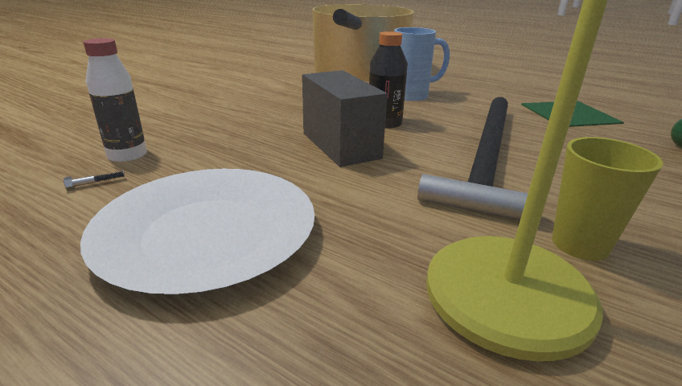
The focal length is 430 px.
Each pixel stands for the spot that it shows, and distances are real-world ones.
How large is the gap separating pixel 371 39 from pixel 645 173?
57.4 cm

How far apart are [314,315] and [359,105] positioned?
254 mm

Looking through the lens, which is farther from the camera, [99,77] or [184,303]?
[99,77]

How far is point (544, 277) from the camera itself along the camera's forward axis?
30.9 cm

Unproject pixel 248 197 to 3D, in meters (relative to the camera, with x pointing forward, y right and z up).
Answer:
(0.421, -0.091, -0.004)

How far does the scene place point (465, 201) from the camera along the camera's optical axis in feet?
1.339

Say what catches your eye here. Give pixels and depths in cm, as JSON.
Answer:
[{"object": "bottle", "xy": [390, 75], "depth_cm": 57.3}, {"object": "plate", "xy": [197, 231], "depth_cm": 37.5}, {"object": "bolt", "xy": [89, 180], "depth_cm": 44.4}, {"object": "pot", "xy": [356, 42], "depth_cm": 79.0}]

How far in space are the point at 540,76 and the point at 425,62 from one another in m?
0.328

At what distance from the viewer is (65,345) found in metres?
0.271

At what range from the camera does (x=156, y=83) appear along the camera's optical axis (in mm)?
786

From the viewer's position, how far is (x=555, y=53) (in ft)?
3.561

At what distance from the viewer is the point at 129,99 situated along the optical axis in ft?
1.577

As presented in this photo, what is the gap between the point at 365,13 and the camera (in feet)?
3.101

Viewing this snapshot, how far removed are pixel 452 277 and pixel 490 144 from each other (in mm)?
245

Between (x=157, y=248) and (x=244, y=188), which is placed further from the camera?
(x=244, y=188)

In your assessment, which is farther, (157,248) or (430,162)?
(430,162)

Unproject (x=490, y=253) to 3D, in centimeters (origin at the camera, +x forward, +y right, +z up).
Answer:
(33.2, 11.6, -4.7)

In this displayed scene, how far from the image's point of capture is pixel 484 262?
1.057 feet
